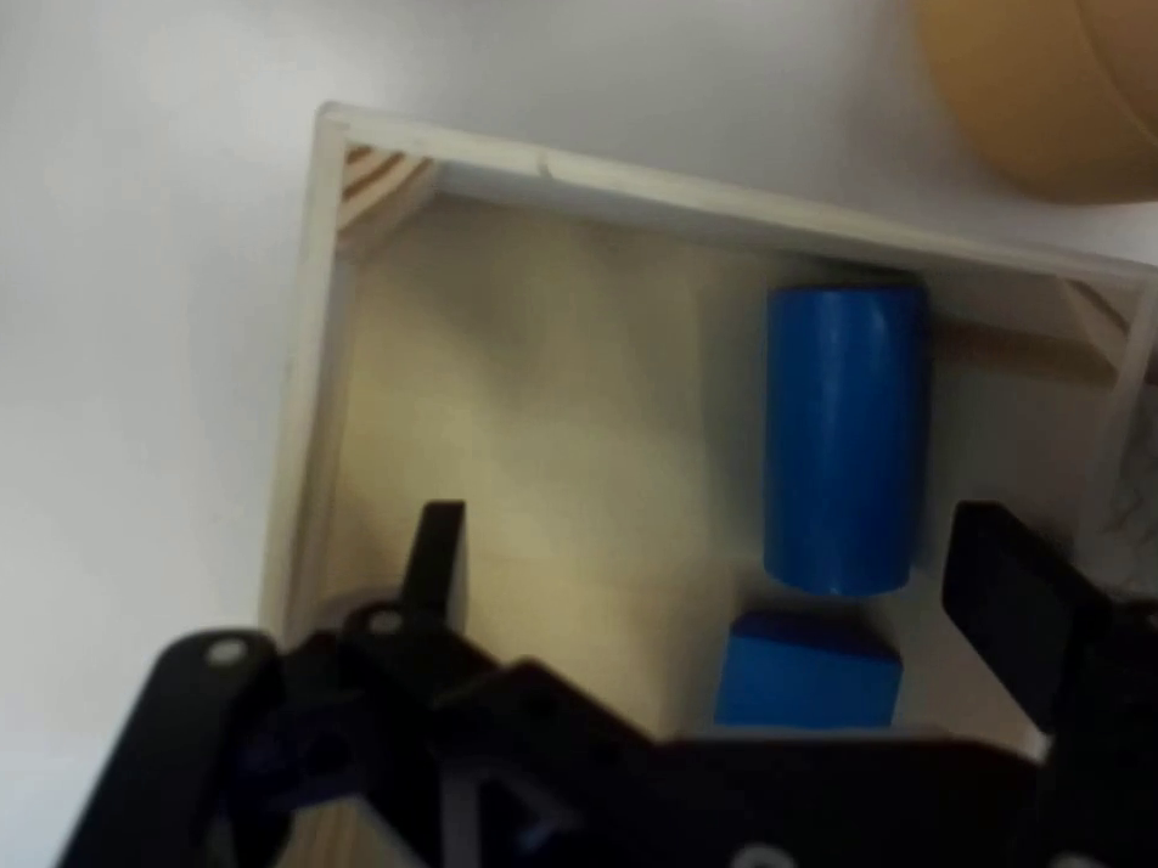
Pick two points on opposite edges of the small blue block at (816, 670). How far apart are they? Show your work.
Physical size ≈ 3.7 cm
Edge pixels: (722, 667), (900, 673)
Apparent size = √((900 - 722)² + (673 - 667)²) = 178 px
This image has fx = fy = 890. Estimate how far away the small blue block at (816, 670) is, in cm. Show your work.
Distance = focal length × physical size / apparent size = 890 × 3.7 / 178 = 18.5 cm
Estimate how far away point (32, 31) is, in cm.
16.9
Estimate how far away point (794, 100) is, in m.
0.191
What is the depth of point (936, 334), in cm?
18.8
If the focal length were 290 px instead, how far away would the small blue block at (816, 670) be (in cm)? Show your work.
Distance = focal length × physical size / apparent size = 290 × 3.7 / 178 = 6.0 cm
